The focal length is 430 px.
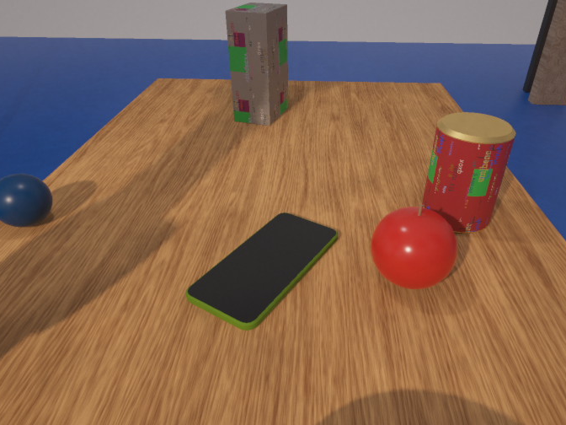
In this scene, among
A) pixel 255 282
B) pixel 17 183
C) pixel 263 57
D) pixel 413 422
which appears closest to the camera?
pixel 413 422

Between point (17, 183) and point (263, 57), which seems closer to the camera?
point (17, 183)

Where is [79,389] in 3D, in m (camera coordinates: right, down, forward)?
(-0.142, 0.123, 0.306)

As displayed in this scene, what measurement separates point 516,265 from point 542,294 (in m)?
0.041

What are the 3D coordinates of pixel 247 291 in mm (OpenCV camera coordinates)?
(-31, 68, 372)

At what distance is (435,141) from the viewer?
430 mm

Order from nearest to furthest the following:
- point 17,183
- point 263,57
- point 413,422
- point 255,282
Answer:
point 413,422 < point 255,282 < point 17,183 < point 263,57

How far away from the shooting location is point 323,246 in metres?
0.422

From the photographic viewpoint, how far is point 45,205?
1.514ft

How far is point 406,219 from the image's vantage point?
1.164ft

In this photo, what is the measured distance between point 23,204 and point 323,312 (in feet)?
1.051

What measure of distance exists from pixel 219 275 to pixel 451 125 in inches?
10.43

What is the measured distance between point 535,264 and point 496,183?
86mm

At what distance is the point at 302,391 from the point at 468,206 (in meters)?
0.252

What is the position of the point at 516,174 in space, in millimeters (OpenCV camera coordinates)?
(1129, -181, 2027)

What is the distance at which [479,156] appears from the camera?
0.396 m

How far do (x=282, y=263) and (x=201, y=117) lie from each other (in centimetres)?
42.6

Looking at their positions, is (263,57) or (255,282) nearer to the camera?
(255,282)

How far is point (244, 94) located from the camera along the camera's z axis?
0.694 meters

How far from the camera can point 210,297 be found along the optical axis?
36.7 cm

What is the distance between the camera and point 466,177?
41.0cm

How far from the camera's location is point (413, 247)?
1.119 ft
